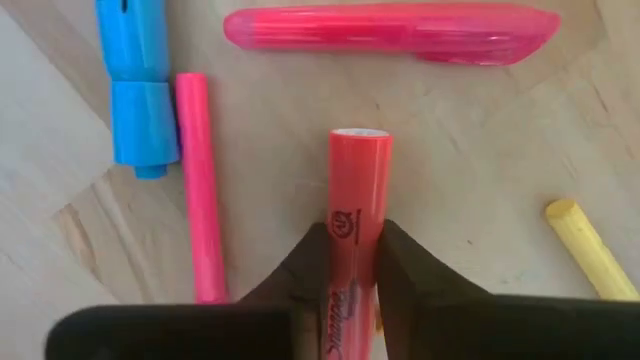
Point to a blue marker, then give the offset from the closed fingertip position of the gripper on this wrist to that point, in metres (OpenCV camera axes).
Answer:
(138, 85), offset (-0.058, -0.044, -0.024)

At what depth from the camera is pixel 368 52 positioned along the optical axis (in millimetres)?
94

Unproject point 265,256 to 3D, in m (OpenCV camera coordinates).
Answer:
(-0.018, 0.027, 0.115)

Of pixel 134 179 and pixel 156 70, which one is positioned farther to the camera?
pixel 134 179

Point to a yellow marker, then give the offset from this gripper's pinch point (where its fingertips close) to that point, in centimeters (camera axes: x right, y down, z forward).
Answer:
(584, 248), offset (7.7, 0.3, -0.5)

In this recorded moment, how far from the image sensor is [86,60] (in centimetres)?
9.9

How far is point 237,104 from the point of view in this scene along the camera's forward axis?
0.100 metres

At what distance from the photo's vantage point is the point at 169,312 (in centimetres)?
3.4

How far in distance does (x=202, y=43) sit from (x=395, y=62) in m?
0.057

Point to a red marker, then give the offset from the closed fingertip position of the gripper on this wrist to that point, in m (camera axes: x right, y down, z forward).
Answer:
[358,216], offset (0.001, -0.008, -0.015)

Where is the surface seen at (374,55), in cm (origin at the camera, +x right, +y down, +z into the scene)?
(1.7, -3.7, 9.4)

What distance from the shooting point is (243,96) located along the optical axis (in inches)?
3.91

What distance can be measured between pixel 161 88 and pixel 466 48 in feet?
0.278

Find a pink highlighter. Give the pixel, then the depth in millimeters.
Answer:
(390,32), 86 millimeters

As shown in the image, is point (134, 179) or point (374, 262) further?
point (134, 179)

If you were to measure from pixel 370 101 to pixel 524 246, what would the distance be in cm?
7.2

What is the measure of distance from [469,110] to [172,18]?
0.092 meters

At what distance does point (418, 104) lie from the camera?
97 mm

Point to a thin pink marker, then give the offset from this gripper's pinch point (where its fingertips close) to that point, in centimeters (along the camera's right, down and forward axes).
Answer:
(199, 180), offset (-4.7, -1.9, -0.8)

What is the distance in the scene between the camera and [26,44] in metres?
0.099

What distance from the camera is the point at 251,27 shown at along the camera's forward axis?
89 mm
